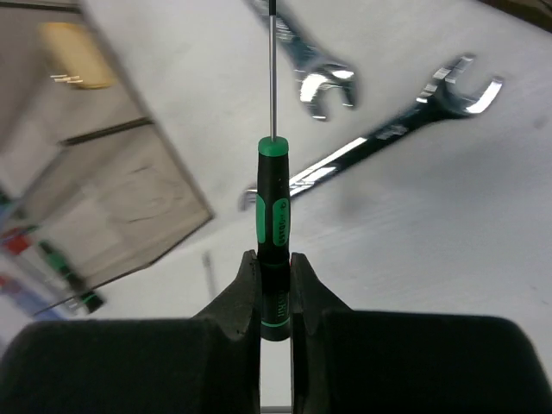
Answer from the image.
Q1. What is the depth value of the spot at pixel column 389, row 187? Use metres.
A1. 0.173 metres from the camera.

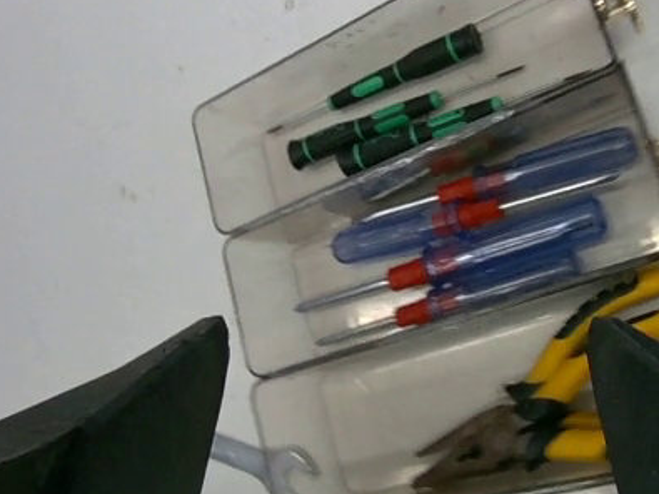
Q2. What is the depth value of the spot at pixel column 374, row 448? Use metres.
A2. 0.371 metres from the camera.

